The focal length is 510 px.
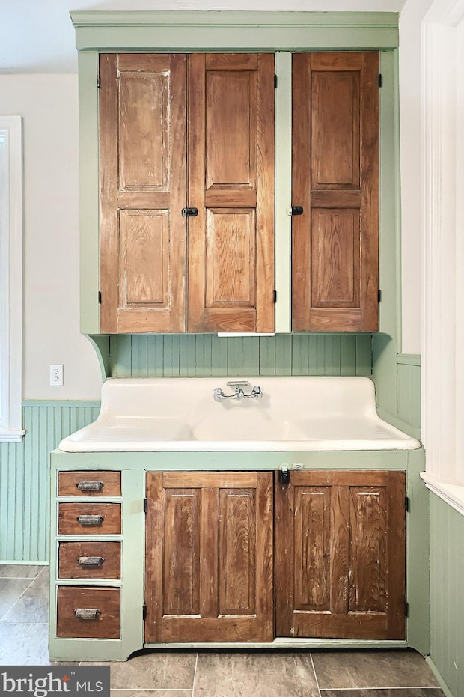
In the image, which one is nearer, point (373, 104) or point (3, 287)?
point (373, 104)

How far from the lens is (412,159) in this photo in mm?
2028

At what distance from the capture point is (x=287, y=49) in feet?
7.05

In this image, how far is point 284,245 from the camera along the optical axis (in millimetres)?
2189

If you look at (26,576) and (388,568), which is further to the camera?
(26,576)

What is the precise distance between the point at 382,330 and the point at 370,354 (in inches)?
13.6

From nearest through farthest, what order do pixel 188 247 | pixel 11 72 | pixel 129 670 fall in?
pixel 129 670, pixel 188 247, pixel 11 72

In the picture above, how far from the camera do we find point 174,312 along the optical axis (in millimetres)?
2212

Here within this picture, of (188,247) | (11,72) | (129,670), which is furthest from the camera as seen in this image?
(11,72)

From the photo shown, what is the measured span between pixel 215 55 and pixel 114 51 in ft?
1.42

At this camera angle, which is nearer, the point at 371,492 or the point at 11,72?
the point at 371,492

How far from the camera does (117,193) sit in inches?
85.9

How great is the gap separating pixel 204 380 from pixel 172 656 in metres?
1.15

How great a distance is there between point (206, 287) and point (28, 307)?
3.48ft

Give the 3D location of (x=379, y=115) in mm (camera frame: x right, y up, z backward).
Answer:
(630, 997, -2169)

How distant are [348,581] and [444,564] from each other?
1.17 ft

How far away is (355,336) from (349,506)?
91 centimetres

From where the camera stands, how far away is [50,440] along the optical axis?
2.68m

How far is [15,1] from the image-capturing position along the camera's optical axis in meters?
2.03

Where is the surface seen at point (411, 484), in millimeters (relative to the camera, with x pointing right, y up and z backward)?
(680, -512, -1925)

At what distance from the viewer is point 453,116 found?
181 cm

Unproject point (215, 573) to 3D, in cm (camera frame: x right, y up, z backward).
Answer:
(-6, -84, -192)

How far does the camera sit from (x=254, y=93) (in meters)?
2.17
